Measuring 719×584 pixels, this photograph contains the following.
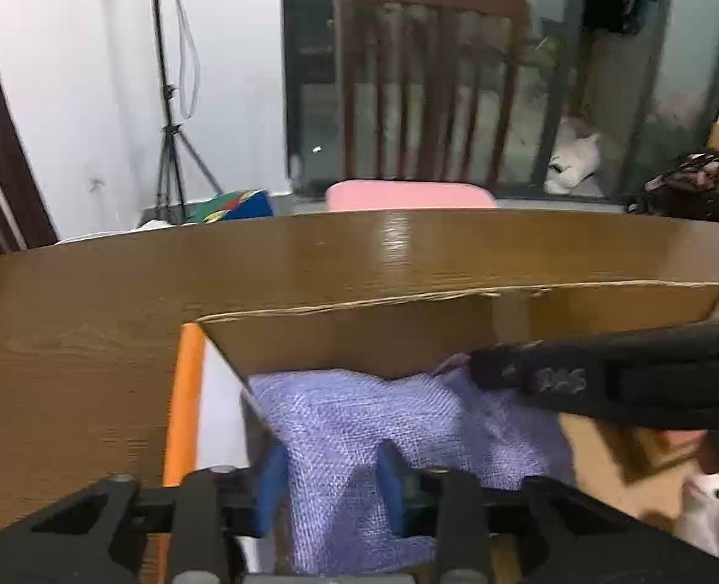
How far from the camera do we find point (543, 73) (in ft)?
5.583

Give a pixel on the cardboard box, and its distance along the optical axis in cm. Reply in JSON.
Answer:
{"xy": [395, 326], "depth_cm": 20.2}

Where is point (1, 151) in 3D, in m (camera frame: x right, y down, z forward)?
(-0.591, -0.258, 0.573)

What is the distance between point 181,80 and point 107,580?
1583 millimetres

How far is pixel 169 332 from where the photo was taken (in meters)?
0.262

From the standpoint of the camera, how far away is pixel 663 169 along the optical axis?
2030mm

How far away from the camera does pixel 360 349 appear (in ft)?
0.675

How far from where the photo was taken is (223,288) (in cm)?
29.6

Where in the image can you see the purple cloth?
[365,418]

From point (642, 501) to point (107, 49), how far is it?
1.662 metres

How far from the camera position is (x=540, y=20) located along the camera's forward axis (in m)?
1.539

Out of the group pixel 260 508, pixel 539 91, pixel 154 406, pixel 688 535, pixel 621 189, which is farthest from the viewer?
pixel 621 189

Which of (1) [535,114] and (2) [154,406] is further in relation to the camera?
(1) [535,114]

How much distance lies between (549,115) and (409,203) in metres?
1.260

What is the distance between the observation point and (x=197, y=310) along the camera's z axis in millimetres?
279

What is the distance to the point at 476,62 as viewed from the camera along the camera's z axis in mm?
964

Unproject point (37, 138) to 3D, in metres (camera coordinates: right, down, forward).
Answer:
(-0.712, -0.370, 0.808)

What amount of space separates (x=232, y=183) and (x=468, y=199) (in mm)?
1014

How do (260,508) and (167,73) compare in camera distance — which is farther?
(167,73)
